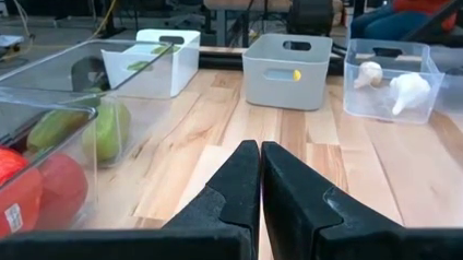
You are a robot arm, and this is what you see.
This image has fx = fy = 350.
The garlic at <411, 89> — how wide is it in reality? around 52 millimeters
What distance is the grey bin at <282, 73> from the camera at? around 538 millimeters
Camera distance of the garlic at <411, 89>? around 505 millimeters
